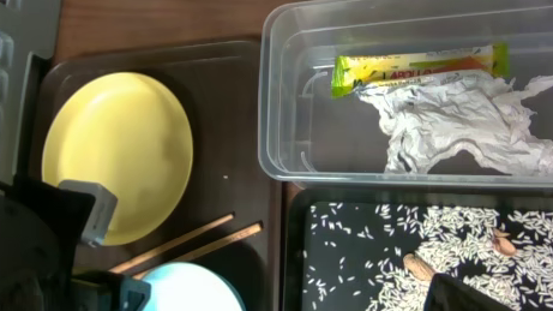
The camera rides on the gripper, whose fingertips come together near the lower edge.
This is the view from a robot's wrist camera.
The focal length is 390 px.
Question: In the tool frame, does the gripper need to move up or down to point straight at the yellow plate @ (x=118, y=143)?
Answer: down

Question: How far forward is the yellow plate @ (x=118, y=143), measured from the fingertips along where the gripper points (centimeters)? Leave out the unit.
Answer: 33.0

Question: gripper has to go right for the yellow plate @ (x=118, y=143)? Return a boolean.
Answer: false

